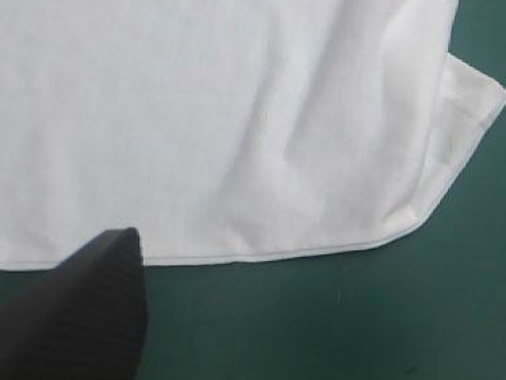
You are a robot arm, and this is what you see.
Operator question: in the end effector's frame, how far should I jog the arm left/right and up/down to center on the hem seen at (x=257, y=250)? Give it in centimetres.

3.3 cm left, then 11.3 cm down.

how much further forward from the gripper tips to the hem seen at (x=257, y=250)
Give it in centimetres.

17.8 cm.

